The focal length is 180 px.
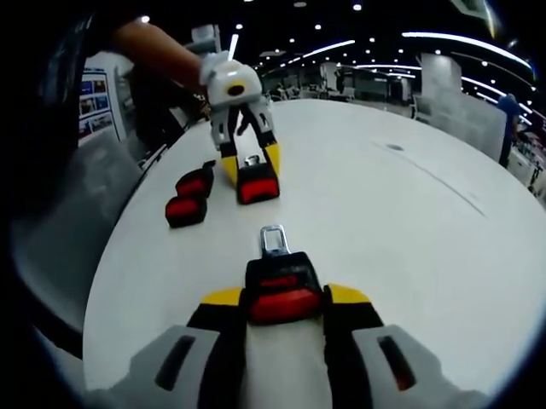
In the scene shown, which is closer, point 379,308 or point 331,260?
point 379,308

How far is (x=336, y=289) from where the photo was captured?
9.9 centimetres

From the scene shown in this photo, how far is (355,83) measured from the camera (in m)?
4.495

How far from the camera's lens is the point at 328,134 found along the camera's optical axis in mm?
440

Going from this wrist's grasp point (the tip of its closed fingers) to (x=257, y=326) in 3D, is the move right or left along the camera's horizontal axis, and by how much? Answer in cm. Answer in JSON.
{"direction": "left", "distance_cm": 1.9}

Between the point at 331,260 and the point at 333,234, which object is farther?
the point at 333,234

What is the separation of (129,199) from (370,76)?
21.761 feet

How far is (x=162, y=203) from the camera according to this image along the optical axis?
0.258 metres

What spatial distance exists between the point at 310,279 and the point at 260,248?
0.067 m

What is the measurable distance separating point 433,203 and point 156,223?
388mm

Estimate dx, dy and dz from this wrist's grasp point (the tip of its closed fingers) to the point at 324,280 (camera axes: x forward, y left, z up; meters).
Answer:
(0.004, -0.031, 0.006)

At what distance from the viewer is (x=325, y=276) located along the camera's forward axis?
13.3 centimetres

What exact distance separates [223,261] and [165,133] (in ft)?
3.873

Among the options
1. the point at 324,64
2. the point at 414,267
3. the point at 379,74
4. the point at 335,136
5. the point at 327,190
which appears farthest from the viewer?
the point at 324,64

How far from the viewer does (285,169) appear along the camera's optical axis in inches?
11.34

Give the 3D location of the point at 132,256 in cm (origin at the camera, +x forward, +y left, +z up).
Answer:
(16.6, 18.5, -6.0)

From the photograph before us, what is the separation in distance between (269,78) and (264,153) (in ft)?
22.583

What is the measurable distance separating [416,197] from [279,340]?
235mm

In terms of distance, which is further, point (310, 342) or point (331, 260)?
point (331, 260)

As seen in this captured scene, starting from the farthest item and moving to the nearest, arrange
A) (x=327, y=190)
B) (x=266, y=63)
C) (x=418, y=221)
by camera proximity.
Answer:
1. (x=266, y=63)
2. (x=327, y=190)
3. (x=418, y=221)

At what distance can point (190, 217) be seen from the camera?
0.192 metres

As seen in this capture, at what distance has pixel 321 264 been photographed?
5.61 inches

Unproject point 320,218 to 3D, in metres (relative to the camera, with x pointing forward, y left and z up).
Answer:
(0.187, -0.043, -0.010)

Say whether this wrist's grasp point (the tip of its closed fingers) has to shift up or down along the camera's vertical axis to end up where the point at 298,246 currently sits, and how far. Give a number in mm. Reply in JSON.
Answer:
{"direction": "up", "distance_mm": 28}

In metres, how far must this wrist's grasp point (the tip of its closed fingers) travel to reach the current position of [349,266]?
0.057

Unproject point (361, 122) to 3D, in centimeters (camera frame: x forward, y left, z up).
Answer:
(55.3, -29.8, 31.7)

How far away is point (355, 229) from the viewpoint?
0.168m
